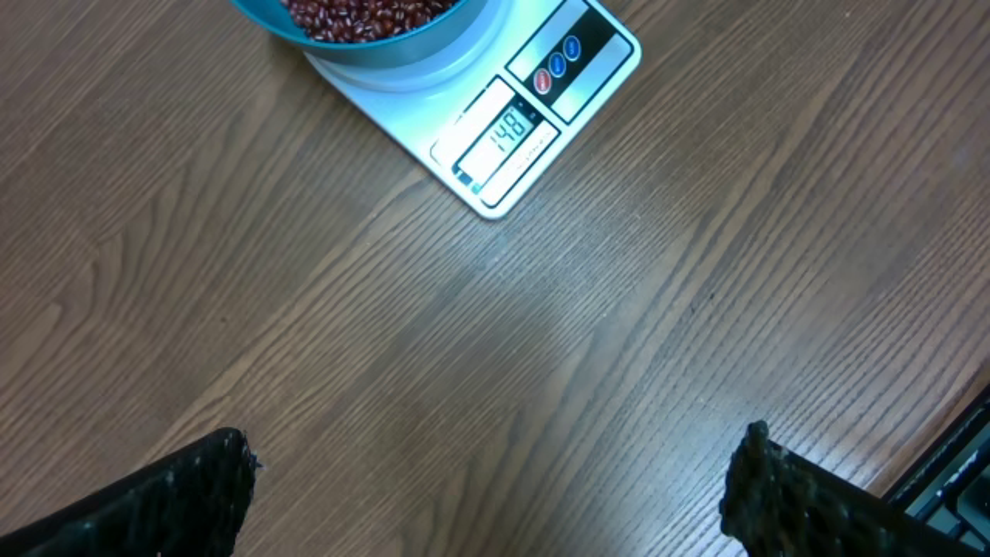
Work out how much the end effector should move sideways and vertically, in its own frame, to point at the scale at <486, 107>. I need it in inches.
left 0.3 inches and up 1.2 inches
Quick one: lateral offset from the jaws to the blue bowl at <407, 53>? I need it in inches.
left 1.9 inches
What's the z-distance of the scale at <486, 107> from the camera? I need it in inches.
approximately 12.6 inches
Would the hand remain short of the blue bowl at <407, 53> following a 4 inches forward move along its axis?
yes
